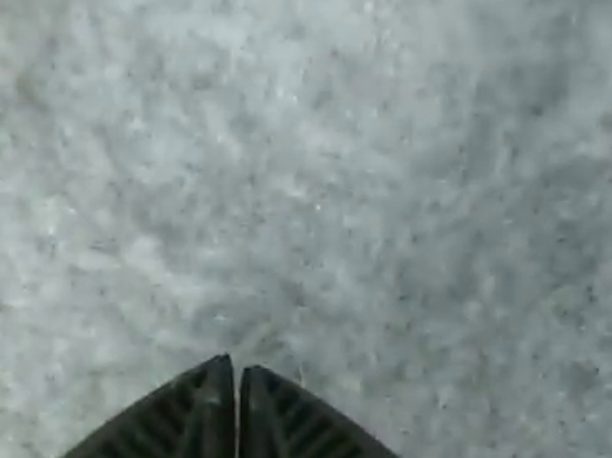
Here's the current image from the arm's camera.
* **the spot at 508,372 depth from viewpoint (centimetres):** 13.4
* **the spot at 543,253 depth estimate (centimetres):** 13.5
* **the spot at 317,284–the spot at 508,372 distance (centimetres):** 3.9
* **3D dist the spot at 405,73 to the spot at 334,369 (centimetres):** 5.3
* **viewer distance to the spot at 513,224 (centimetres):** 13.4
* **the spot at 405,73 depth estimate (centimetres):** 13.0
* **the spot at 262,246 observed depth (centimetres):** 12.7
